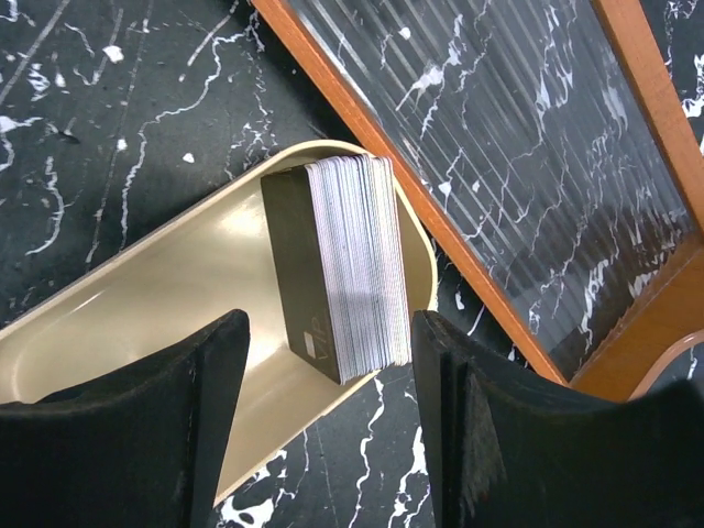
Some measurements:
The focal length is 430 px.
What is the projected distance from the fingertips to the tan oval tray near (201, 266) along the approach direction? About 4.5cm
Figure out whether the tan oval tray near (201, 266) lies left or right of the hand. Left
